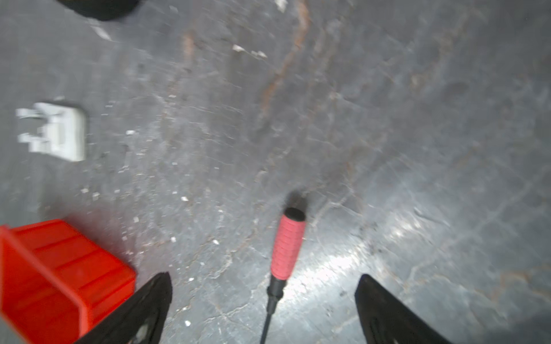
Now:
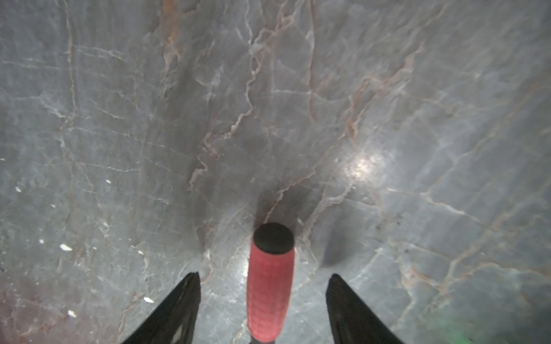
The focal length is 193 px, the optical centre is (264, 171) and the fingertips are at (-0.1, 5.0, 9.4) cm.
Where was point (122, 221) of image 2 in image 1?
[217, 190]
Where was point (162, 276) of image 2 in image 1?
[228, 229]
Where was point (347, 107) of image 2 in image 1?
[348, 153]
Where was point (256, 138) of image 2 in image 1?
[295, 160]
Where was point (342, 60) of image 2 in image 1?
[347, 129]
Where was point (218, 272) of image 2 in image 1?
[259, 234]
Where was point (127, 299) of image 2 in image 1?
[204, 238]
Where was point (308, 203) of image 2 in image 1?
[319, 203]
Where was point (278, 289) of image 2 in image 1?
[292, 243]
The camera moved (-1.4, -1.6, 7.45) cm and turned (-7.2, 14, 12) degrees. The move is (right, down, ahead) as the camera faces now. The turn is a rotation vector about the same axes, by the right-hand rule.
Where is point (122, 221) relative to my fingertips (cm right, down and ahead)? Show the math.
Same point in image 1: (217, 190)
Lens distortion: small
Without the rotation = (217, 190) rotated by (7.2, -14, -12) degrees = (167, 182)
Parallax in x = 167 - 122 = 45 px
Pixels from centre = 167 - 264 = -97 px
Depth = (focal length * move right - pixels from centre * move ahead) / parallax = (193 * (-1.4) - (-97) * 7.45) / 45 = (-270.2 - (-722.65)) / 45 = 452.45 / 45 = 10.1 cm
Right of the camera = (x - centre x) * depth / focal length = (122 - 264) * 10.1 / 193 = -7.4 cm
Down from the camera = (y - centre y) * depth / focal length = (221 - 171) * 10.1 / 193 = 2.6 cm
Offset = (right, down, depth) - fingertips = (-7.4, 2.6, 10.1) - (-0.1, 5.0, 9.4) = (-7.3, -2.4, 0.7) cm
Between the fingers? no
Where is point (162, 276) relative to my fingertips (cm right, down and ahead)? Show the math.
Same point in image 1: (228, 229)
Lens distortion: small
Without the rotation = (228, 229) rotated by (7.2, -14, -12) degrees = (190, 218)
Parallax in y = 218 - 276 = -58 px
Pixels from centre = 218 - 171 = 47 px
Depth = (focal length * move down - pixels from centre * move ahead) / parallax = (193 * (-1.6) - 47 * 7.45) / (-58) = (-308.8 - 350.15) / (-58) = -658.95 / (-58) = 11.4 cm
Right of the camera ~ -6.0 cm
Down from the camera ~ 5.9 cm
Offset = (right, down, depth) - fingertips = (-6.0, 5.9, 11.4) - (-0.1, 5.0, 9.4) = (-5.9, 0.9, 2.0) cm
Between the fingers? no
